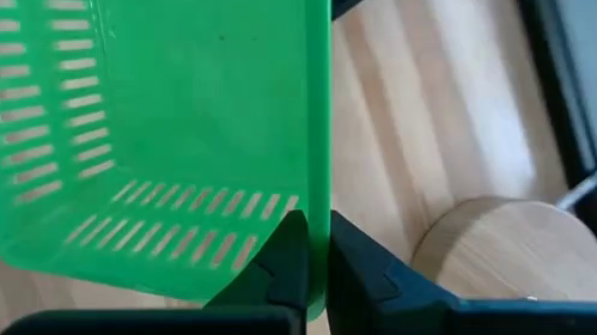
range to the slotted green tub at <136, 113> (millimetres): 180
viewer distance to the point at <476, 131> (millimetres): 293
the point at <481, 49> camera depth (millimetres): 293
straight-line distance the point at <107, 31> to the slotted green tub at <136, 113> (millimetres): 39
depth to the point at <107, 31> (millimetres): 171
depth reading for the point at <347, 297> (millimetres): 74
